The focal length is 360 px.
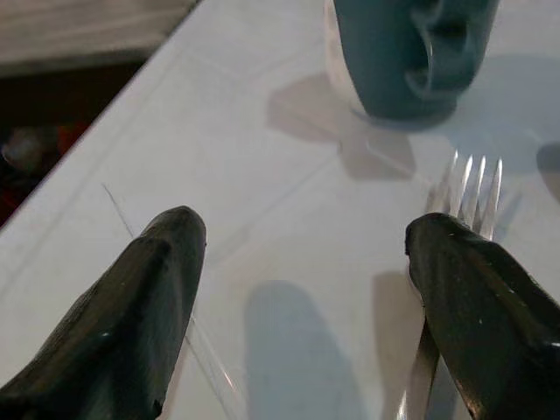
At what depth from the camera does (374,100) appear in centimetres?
17.0

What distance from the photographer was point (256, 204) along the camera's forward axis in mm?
162

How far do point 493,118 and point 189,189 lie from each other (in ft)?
0.523

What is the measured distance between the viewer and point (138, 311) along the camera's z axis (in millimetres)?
62

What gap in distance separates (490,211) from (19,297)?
19.1 centimetres

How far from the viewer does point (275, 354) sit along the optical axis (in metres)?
0.113

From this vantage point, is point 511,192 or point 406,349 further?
point 511,192

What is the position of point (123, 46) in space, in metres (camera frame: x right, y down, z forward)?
(-0.161, -0.167, 0.370)

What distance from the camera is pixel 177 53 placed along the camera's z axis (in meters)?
0.322

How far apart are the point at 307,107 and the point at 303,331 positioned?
0.466 ft

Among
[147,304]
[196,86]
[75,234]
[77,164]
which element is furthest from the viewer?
[196,86]

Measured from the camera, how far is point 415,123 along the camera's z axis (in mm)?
187

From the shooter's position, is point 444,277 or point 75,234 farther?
point 75,234

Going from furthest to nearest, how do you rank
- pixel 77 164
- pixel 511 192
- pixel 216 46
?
1. pixel 216 46
2. pixel 77 164
3. pixel 511 192

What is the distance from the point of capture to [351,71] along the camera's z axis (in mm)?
166

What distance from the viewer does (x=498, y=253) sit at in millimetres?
73

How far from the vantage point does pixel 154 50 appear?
359 mm

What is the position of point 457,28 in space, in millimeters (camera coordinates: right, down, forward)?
(63, -62, 123)

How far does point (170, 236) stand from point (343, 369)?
67 mm

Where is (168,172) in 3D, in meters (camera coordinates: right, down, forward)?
(-0.058, -0.018, 0.189)

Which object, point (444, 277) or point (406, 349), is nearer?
point (444, 277)

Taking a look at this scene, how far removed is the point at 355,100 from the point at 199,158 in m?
0.088
